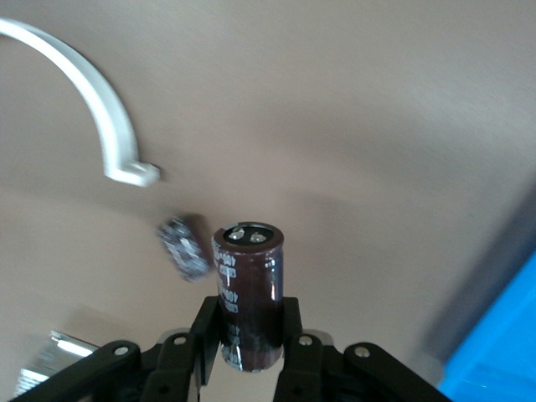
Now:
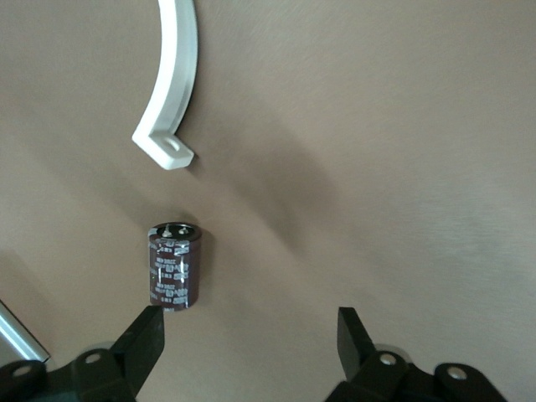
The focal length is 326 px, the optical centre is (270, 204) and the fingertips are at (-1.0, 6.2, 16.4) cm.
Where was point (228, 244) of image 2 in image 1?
[217, 216]
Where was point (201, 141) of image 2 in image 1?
[157, 155]
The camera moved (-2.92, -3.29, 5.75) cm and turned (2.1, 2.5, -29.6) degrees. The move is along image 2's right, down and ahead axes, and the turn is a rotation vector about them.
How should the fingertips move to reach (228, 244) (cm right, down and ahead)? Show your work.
Match in image 1: (217, 216)
Lens distortion: small
Without the rotation = (217, 216) rotated by (-2.1, -2.5, 29.6) degrees = (201, 196)
Shift in y = 196 - 244 = -48 px
Pixels from centre = 196 - 204 = -8 px
Depth = (focal length * move down - pixels from centre * move ahead) / shift = (326 * (-3.29) - (-8) * 5.75) / (-48) = (-1072.54 - (-46)) / (-48) = -1026.54 / (-48) = 21.4 cm
Right of the camera = (x - centre x) * depth / focal length = (228 - 270) * 21.4 / 326 = -2.8 cm
Down from the camera = (y - centre y) * depth / focal length = (244 - 204) * 21.4 / 326 = 2.6 cm
Offset = (right, down, depth) - fingertips = (-2.8, 2.6, 21.4) - (-1.0, 6.2, 16.4) = (-1.8, -3.6, 5.0) cm
If I closed now, would that point be between the fingertips? no
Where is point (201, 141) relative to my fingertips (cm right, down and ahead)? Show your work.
Match in image 1: (157, 155)
Lens distortion: small
Without the rotation = (157, 155) rotated by (-2.1, -2.5, 29.6) degrees = (179, 113)
Shift in y = 113 - 141 = -28 px
Pixels from centre = 113 - 204 = -91 px
Depth = (focal length * move down - pixels from centre * move ahead) / shift = (326 * (-3.29) - (-91) * 5.75) / (-28) = (-1072.54 - (-523.25)) / (-28) = -549.29 / (-28) = 19.6 cm
Right of the camera = (x - centre x) * depth / focal length = (201 - 270) * 19.6 / 326 = -4.1 cm
Down from the camera = (y - centre y) * depth / focal length = (141 - 204) * 19.6 / 326 = -3.8 cm
Offset = (right, down, depth) - fingertips = (-4.1, -3.8, 19.6) - (-1.0, 6.2, 16.4) = (-3.1, -10.0, 3.2) cm
If I closed now, would that point be between the fingertips? no
